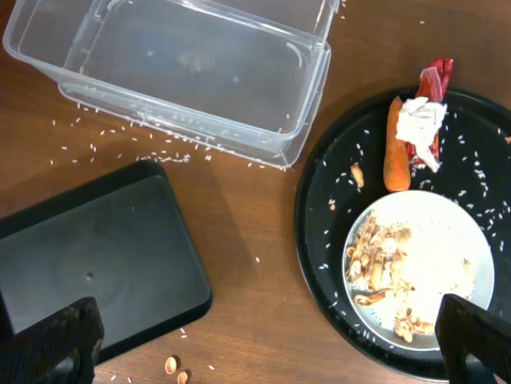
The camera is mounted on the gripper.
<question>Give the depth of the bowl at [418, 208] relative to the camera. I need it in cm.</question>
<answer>43.1 centimeters</answer>
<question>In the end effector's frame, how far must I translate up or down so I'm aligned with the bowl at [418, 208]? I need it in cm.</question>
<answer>down: 13.5 centimeters</answer>
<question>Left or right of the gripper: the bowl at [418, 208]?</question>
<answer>right</answer>
